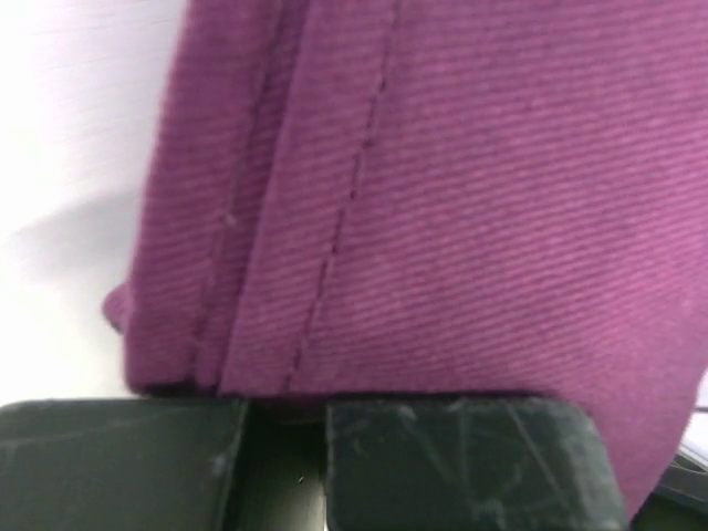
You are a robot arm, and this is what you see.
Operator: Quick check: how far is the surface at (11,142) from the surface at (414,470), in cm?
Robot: Roughly 9.4 cm in a straight line.
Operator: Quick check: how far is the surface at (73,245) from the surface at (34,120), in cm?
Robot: Roughly 2.7 cm in a straight line.
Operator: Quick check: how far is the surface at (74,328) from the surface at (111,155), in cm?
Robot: Roughly 4.3 cm in a straight line.
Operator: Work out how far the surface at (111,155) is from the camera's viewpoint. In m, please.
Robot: Roughly 0.093 m from the viewpoint.
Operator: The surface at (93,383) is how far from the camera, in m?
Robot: It's roughly 0.113 m from the lens.
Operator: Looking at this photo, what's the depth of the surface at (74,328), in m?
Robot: That's 0.103 m.
